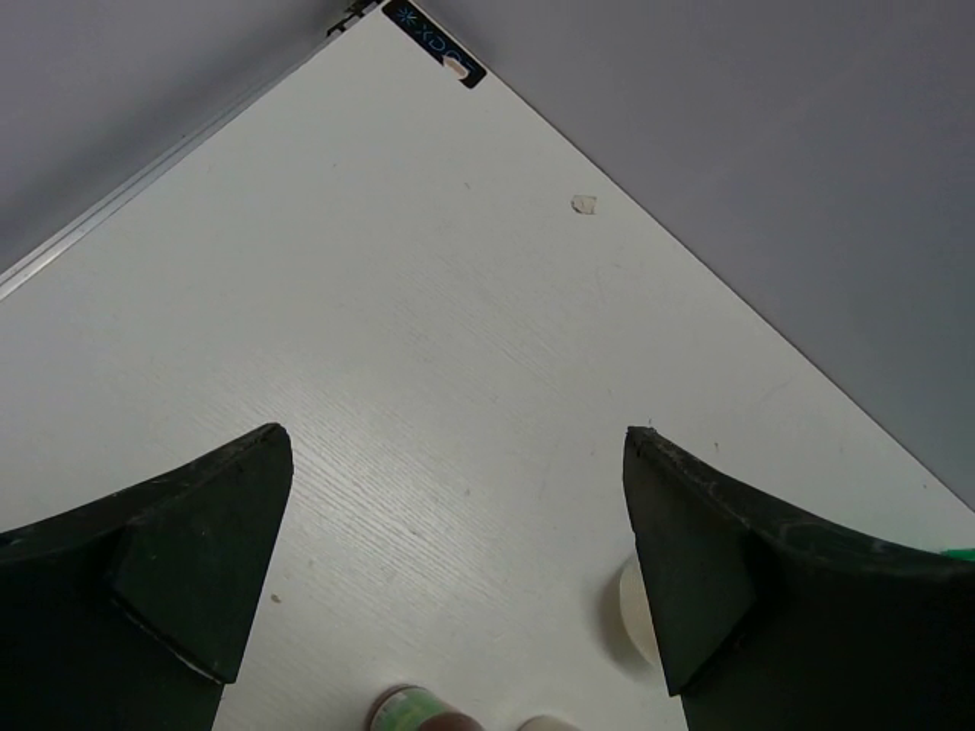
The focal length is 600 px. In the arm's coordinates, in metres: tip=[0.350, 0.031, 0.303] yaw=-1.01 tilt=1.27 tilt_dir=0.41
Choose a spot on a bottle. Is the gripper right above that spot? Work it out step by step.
Bottle: at (407, 707)
Spot straight below the gripper: (284, 534)
Error right in the image ≈ 0.080 m
Error up in the image ≈ -0.104 m
Image right, in the arm's axes = (cos(yaw), sin(yaw)) = (cos(-1.01), sin(-1.01)) = (0.532, -0.847)
Image up, in the arm's axes = (-sin(yaw), cos(yaw)) = (0.847, 0.532)
Move = error right × image right + error up × image up = 0.080 × (0.532, -0.847) + (-0.104) × (0.847, 0.532) = (-0.046, -0.123) m
New position = tip + move = (0.350, 0.031) + (-0.046, -0.123) = (0.304, -0.092) m
Length of the move = √((-0.046)² + (-0.123)²) = 0.131 m
Lined up (within 0.02 m)? 0.131 ≥ 0.02, so no
